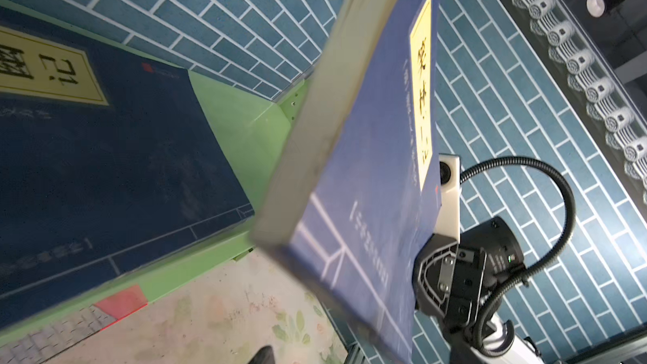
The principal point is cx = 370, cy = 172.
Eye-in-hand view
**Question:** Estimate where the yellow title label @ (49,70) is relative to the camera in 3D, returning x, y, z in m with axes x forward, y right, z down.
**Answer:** (0.137, -0.156, -0.061)

